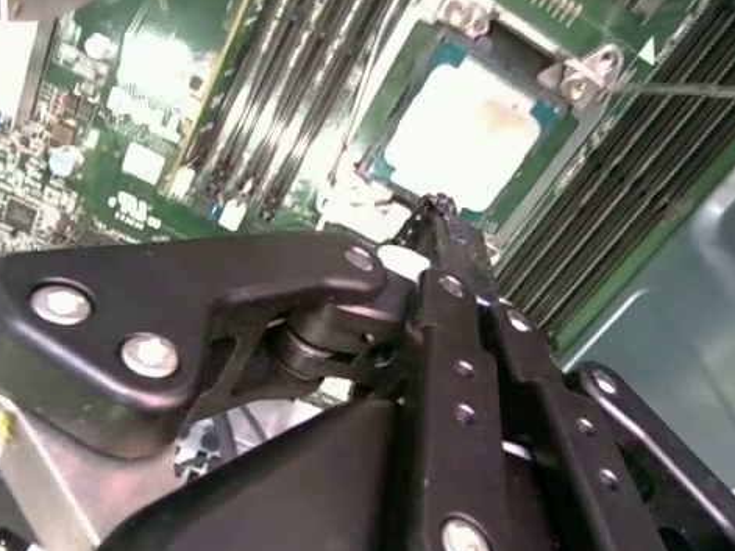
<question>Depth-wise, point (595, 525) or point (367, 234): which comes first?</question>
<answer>It looks like point (595, 525) is nearer.</answer>
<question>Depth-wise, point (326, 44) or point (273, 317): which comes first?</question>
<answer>It looks like point (273, 317) is nearer.</answer>
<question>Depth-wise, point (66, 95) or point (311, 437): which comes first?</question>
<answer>It looks like point (311, 437) is nearer.</answer>
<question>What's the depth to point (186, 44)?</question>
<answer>That's 0.210 m.</answer>
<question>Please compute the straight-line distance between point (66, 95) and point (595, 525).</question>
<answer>Somewhere around 0.219 m.</answer>
